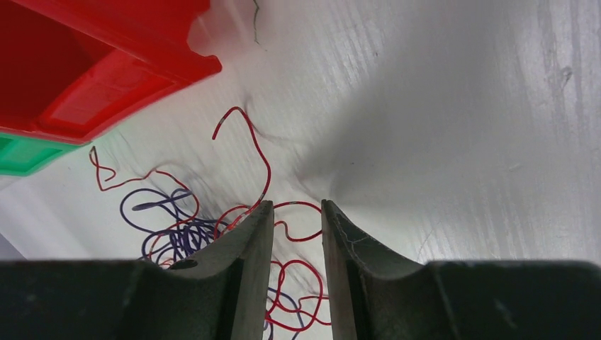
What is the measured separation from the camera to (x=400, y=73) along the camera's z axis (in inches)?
4.26

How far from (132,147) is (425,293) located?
22.1cm

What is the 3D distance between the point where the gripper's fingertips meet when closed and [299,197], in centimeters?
1.5

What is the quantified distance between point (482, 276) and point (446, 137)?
0.090 metres

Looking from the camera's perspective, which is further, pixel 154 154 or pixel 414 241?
pixel 154 154

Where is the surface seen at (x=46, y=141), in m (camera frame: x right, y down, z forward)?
(-0.138, -0.016, 0.166)

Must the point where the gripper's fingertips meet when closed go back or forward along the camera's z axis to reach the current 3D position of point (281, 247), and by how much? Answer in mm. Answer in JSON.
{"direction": "forward", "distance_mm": 46}

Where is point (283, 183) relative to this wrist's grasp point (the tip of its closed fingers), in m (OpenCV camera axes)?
(-0.007, -0.010, 0.015)

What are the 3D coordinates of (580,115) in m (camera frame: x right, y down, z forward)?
(0.085, -0.017, 0.091)

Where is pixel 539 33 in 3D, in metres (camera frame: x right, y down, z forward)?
(0.068, -0.039, 0.086)

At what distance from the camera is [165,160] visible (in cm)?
20.3

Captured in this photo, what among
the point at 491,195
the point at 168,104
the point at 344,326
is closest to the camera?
the point at 344,326

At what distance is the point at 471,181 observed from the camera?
0.117m

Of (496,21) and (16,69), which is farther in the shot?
(16,69)

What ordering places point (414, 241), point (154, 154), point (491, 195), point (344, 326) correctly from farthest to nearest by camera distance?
point (154, 154)
point (414, 241)
point (491, 195)
point (344, 326)

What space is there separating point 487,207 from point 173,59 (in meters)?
0.128

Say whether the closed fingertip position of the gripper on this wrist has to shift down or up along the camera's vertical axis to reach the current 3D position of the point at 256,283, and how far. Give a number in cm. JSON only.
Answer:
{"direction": "down", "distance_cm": 2.1}

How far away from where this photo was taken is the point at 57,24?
16.5cm

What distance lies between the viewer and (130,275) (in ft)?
0.112

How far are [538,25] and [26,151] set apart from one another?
27.2 cm

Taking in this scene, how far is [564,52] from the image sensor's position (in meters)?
0.086

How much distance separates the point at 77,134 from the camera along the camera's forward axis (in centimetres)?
16.3

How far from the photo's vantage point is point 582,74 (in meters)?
0.086

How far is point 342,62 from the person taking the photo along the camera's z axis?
11.5cm

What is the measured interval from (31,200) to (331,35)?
454 millimetres

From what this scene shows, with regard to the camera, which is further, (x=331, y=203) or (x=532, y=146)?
(x=331, y=203)

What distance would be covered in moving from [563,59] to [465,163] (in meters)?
0.042
